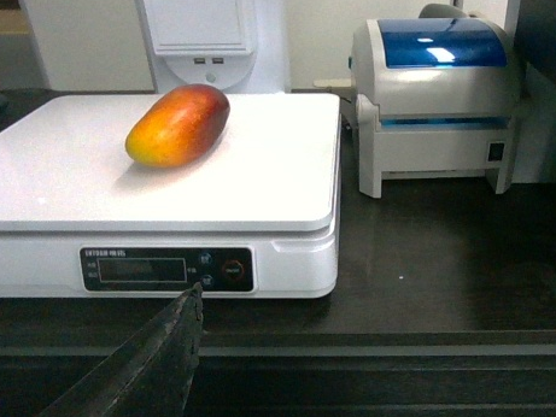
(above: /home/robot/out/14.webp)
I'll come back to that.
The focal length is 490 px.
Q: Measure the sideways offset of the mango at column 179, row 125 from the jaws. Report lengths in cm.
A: left: 15.7cm
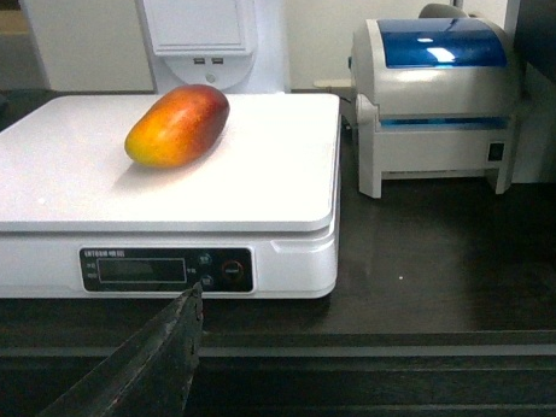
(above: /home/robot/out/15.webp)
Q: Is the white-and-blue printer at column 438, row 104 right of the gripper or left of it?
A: right
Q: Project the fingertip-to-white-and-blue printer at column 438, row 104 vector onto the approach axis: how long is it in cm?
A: roughly 40.2cm
